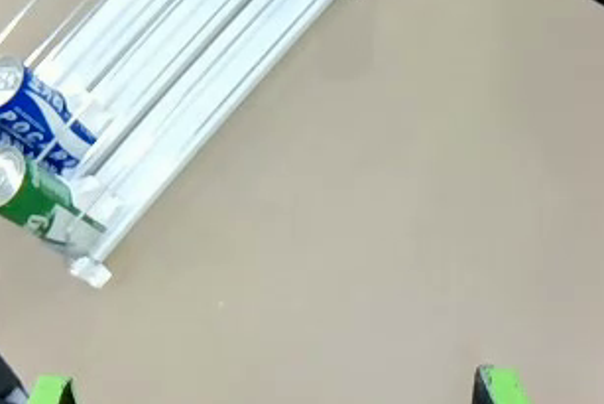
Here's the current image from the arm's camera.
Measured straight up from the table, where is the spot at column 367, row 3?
It's 0.000m up.
